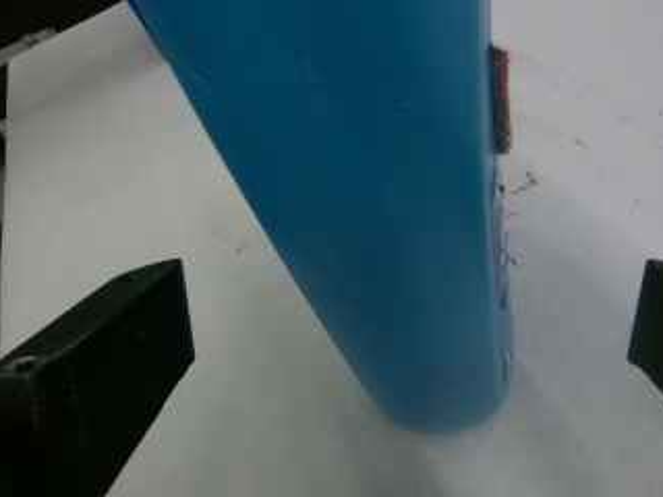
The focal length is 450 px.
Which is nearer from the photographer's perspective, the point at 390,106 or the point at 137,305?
the point at 390,106

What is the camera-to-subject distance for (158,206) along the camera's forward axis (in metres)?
0.258

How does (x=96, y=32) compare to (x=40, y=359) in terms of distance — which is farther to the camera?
(x=96, y=32)

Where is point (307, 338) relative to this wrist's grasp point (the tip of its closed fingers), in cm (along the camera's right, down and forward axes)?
(-2.7, 2.8, 6.4)

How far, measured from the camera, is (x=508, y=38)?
25.8 centimetres

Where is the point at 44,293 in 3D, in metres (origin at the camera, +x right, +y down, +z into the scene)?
(-0.146, 0.023, 0.242)

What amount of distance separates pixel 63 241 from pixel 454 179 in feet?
0.855

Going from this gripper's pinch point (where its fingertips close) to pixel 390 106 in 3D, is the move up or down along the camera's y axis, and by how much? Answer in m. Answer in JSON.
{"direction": "up", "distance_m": 0.024}

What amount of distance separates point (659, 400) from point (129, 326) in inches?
5.56

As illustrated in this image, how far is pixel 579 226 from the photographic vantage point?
167 mm

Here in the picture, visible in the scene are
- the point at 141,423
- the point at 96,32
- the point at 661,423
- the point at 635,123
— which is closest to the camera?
the point at 141,423

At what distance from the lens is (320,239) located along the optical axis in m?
0.076

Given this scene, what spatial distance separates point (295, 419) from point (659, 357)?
0.113m

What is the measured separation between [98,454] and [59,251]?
0.745ft

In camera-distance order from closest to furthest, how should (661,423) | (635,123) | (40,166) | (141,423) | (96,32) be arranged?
(141,423), (661,423), (635,123), (40,166), (96,32)

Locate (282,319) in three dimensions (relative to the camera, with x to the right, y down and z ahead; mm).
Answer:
(-19, 29, 184)

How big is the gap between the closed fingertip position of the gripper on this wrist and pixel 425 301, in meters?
0.026

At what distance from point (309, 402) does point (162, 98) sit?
272 mm

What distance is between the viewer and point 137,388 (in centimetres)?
7.7

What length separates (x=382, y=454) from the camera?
0.140 metres

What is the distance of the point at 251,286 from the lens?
0.200 m

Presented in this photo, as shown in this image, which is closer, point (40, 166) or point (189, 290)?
point (189, 290)

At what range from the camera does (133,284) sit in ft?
0.271

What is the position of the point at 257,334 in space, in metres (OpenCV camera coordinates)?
(-0.029, 0.034, 0.184)

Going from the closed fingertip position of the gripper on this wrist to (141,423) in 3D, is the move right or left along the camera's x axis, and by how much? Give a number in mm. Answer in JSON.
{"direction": "left", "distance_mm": 49}

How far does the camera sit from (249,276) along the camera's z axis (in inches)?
8.04
